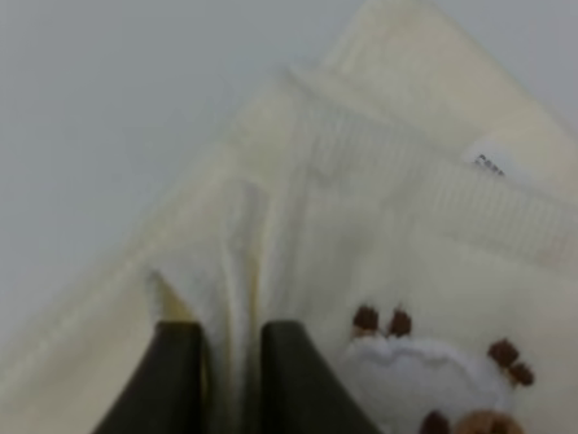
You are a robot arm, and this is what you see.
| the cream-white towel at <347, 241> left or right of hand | right |
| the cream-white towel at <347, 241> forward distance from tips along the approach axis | 47 millimetres |
